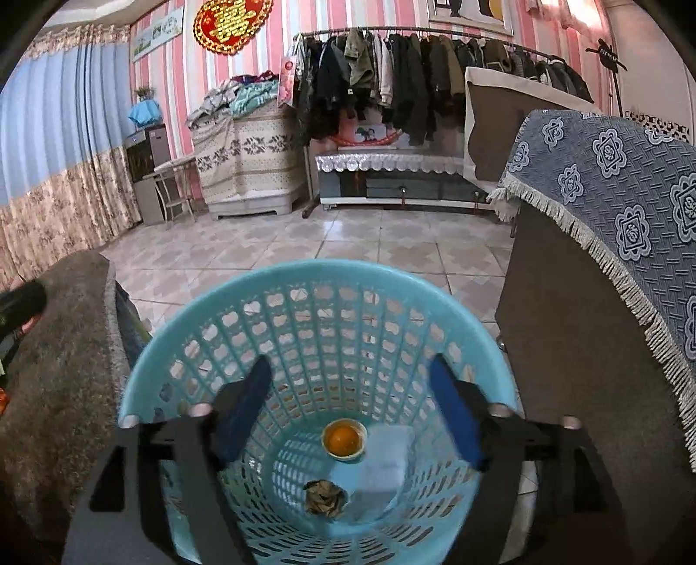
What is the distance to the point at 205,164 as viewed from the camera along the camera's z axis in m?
1.649

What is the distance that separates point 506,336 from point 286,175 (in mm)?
1648

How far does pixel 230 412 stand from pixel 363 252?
4.149 feet

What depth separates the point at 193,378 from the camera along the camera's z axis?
0.188 metres

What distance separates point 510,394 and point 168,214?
288.6cm

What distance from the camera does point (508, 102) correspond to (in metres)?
1.037

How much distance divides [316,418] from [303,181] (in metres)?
1.896

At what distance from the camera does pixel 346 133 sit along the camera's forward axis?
1847 mm

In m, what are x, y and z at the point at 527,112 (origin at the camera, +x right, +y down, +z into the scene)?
(1.029, -0.999, 1.044)

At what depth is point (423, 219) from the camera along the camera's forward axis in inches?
64.71

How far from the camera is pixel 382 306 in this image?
237 mm

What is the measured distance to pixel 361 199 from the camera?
178.2 cm

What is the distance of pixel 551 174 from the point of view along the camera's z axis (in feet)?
1.226

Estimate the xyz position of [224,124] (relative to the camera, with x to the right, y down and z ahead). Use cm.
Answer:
(-86.0, -111.3, 145.8)

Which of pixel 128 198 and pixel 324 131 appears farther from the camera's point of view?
pixel 128 198

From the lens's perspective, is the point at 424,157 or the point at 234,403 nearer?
the point at 234,403

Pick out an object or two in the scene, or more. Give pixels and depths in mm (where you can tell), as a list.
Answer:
- orange peel cup (343,439): 311 mm
- white wrapper (385,461)

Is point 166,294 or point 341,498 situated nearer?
point 341,498
